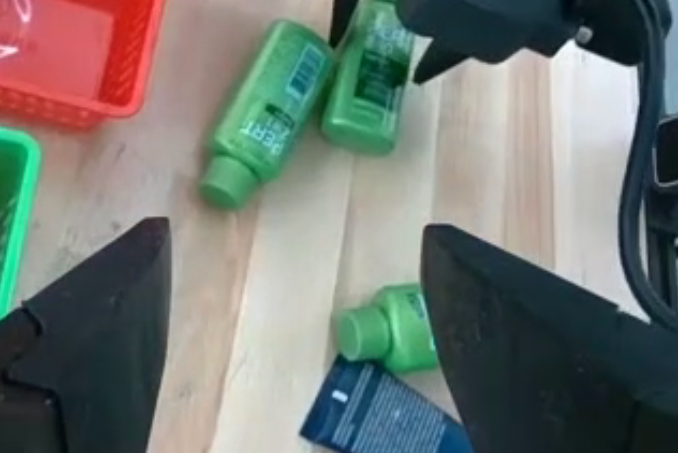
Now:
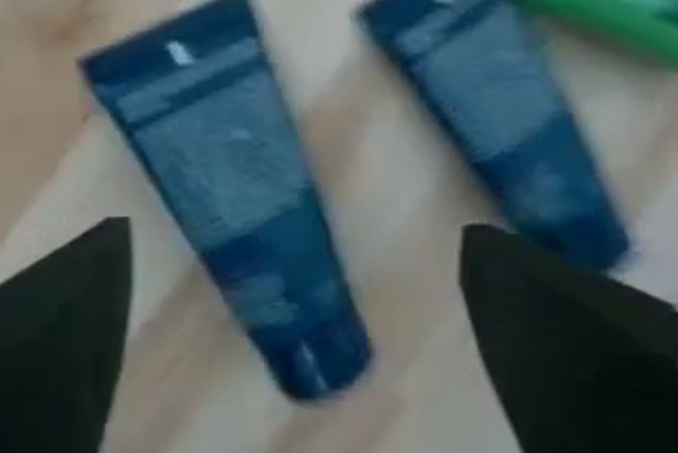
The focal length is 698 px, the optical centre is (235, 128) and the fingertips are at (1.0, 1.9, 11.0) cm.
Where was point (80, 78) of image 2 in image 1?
out of view
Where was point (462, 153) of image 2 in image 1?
out of view
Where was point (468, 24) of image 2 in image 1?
[366, 407]
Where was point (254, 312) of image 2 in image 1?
out of view
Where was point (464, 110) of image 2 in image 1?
out of view
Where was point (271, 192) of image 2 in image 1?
out of view
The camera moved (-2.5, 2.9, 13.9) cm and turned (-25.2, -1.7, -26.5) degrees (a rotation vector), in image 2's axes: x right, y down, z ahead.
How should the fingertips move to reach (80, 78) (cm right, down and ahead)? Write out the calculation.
Same point in image 1: out of view, so can't triangulate
Depth ≈ 17.0 cm
Right of the camera = (x - centre x) · depth / focal length = (80 - 235) · 17.0 / 698 = -3.8 cm
Down from the camera = (y - centre y) · depth / focal length = (78 - 128) · 17.0 / 698 = -1.2 cm
From the fingertips = (right, down, depth) - fingertips = (-3.8, -1.2, 17.0) - (1.0, 1.9, 11.0) = (-4.8, -3.1, 6.0) cm
Between the fingers? no
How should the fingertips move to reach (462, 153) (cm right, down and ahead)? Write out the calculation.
Same point in image 1: out of view, so can't triangulate
Depth ≈ 19.6 cm
Right of the camera = (x - centre x) · depth / focal length = (462 - 235) · 19.6 / 698 = 6.4 cm
Down from the camera = (y - centre y) · depth / focal length = (153 - 128) · 19.6 / 698 = 0.7 cm
From the fingertips = (right, down, depth) - fingertips = (6.4, 0.7, 19.6) - (1.0, 1.9, 11.0) = (5.4, -1.2, 8.6) cm
Between the fingers? no
